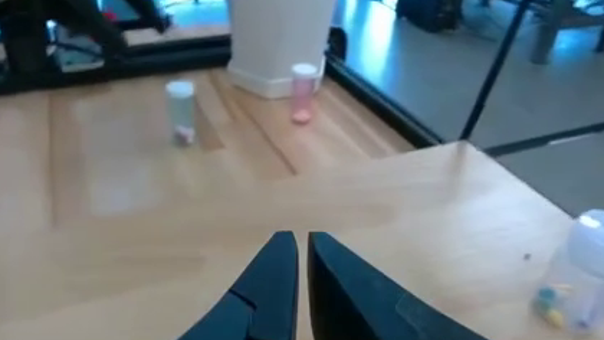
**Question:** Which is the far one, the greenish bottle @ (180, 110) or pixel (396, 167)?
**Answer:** The greenish bottle @ (180, 110)

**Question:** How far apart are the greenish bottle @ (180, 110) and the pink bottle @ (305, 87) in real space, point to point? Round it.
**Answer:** 13 cm

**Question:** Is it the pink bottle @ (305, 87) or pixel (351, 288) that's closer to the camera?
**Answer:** Pixel (351, 288)

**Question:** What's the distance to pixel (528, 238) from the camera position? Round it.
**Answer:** 32 cm

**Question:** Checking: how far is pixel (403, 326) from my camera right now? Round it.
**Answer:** 7 cm

